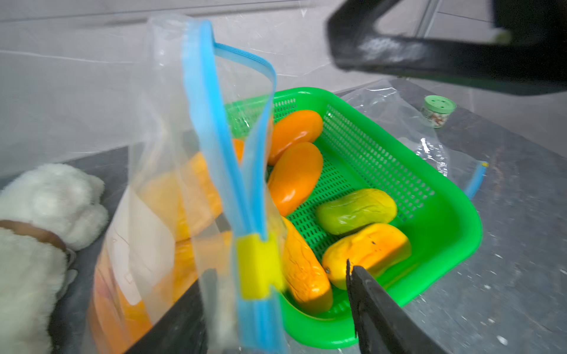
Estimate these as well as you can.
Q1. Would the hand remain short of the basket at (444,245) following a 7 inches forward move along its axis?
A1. nope

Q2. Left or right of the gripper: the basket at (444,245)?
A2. right

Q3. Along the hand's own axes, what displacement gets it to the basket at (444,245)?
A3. 6.9 inches to the right, 3.1 inches down and 3.7 inches forward

